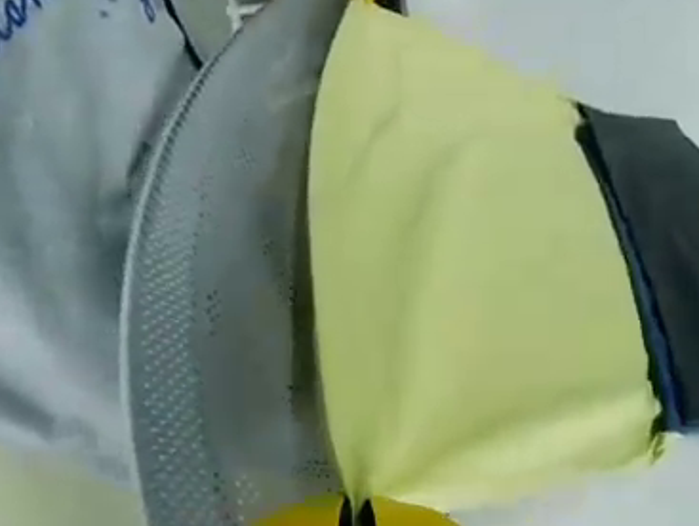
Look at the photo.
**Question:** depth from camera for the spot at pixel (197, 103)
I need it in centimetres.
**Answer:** The depth is 18.9 centimetres.

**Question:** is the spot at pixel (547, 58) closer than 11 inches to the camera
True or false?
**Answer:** false

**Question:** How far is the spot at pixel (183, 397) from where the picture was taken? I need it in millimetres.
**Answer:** It's 127 millimetres away.

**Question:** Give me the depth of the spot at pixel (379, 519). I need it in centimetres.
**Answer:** It's 8.7 centimetres away.

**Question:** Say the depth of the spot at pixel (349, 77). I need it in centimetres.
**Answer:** 24.2 centimetres from the camera.

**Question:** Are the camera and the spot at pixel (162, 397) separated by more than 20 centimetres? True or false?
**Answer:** false

